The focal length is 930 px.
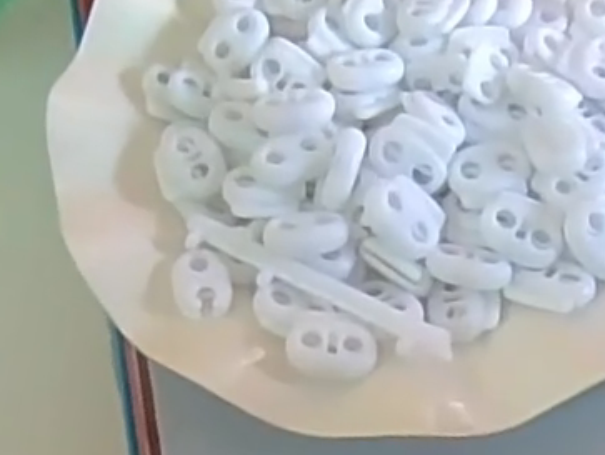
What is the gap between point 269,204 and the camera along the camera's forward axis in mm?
246

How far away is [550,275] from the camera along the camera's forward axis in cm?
24.0

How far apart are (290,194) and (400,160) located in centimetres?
3.1

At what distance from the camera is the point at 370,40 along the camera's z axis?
26.7cm

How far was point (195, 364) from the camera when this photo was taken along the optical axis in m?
0.23

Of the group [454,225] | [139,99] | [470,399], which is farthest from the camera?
[139,99]

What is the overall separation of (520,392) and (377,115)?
0.274 ft

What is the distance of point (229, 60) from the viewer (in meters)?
0.27

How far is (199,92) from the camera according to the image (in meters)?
0.27

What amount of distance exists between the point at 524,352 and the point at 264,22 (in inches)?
4.76

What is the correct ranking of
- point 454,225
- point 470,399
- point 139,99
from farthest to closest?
point 139,99, point 454,225, point 470,399

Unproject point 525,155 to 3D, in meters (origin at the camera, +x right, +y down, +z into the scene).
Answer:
(0.060, -0.019, 0.251)

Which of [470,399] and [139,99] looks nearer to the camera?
[470,399]

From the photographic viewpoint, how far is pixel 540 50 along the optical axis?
263 millimetres

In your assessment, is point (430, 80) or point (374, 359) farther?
point (430, 80)

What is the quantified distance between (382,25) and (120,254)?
9.8 cm

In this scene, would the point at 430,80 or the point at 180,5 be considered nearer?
the point at 430,80

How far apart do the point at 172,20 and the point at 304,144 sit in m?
0.07

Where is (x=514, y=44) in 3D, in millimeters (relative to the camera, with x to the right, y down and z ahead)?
(61, -53, 267)

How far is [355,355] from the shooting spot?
0.746ft

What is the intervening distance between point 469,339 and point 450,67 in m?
0.08

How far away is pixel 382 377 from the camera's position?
0.23 meters

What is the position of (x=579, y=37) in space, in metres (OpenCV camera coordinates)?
(0.080, -0.055, 0.267)
